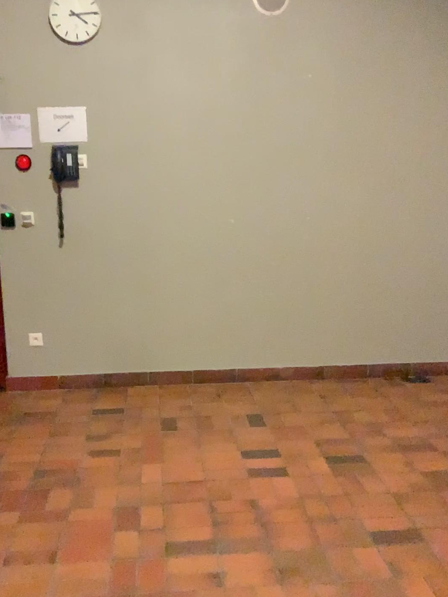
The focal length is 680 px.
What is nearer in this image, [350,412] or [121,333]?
[350,412]

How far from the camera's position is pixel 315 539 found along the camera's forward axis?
2678 millimetres

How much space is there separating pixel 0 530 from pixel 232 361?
219 cm

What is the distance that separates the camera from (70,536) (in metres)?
2.69

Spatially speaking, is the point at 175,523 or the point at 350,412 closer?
the point at 175,523

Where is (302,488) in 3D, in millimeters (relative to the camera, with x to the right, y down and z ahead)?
(356, 863, 3091)

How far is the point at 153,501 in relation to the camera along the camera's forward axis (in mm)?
2979

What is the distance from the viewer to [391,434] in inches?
145

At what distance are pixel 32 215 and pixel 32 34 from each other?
1.10 metres

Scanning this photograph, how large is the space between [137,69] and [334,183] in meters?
1.45

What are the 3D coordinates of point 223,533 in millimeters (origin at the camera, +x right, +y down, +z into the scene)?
(-3, 942, 2722)

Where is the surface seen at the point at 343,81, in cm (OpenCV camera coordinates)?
(76, -137, 430)

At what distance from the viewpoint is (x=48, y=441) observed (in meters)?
3.61

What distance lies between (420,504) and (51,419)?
210 cm

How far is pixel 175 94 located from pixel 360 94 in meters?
1.17

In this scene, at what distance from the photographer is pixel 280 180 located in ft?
14.4

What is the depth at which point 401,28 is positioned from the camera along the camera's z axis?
4274mm

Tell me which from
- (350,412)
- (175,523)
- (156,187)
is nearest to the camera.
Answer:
(175,523)

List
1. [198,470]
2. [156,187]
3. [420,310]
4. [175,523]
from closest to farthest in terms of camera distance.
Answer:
[175,523] < [198,470] < [156,187] < [420,310]

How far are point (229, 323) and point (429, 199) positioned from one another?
1.55m

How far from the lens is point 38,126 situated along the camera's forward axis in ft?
13.6

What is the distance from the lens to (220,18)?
4.15 metres
